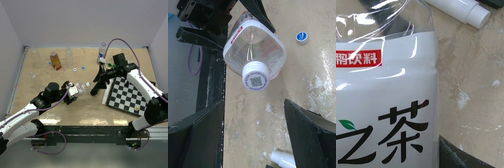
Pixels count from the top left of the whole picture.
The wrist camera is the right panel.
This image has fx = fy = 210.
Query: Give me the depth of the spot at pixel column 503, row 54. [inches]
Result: Roughly 12in
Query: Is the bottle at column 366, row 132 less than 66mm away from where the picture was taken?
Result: No
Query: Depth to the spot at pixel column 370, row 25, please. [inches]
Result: Roughly 3in
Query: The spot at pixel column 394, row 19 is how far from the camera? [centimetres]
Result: Roughly 9cm
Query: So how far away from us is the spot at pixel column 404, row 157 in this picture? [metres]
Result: Roughly 0.09m
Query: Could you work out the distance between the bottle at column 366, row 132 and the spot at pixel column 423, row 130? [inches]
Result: Roughly 1in
